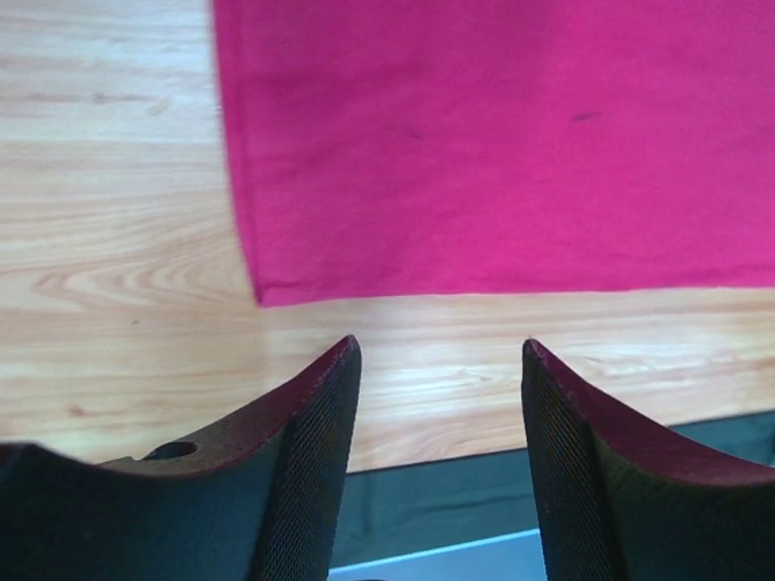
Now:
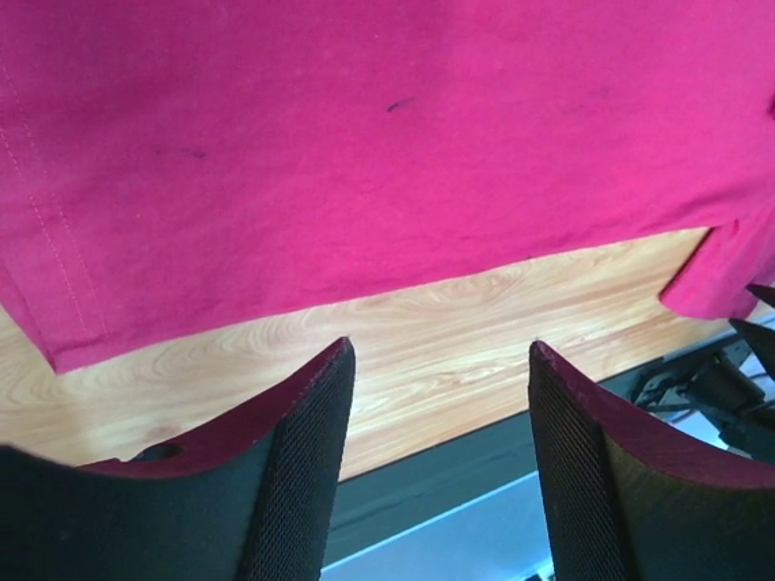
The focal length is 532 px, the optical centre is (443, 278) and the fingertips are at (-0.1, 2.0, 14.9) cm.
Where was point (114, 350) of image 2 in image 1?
[304, 297]
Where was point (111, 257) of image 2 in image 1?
[325, 213]
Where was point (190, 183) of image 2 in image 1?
[403, 160]
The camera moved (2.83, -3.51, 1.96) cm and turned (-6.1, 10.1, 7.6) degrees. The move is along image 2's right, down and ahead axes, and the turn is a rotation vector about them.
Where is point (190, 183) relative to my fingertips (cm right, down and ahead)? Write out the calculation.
In image 1: (403, 160)
Lens distortion: small
With the camera's turn undone = (403, 160) rotated by (6.1, -10.1, -7.6) degrees = (283, 107)
Disparity in x = 283 - 190 = 93 px
Pixels from centre = 283 - 443 = -160 px
Depth = (focal length · move right - pixels from centre · move ahead) / disparity = (532 · 2.83 - (-160) · 1.96) / 93 = (1505.56 - (-313.6)) / 93 = 1819.16 / 93 = 19.6 cm
Right of the camera = (x - centre x) · depth / focal length = (190 - 443) · 19.6 / 532 = -9.3 cm
Down from the camera = (y - centre y) · depth / focal length = (183 - 278) · 19.6 / 532 = -3.5 cm
Offset = (right, down, depth) - fingertips = (-9.3, -3.5, 19.6) - (-0.1, 2.0, 14.9) = (-9.2, -5.5, 4.7) cm
Between the fingers? no
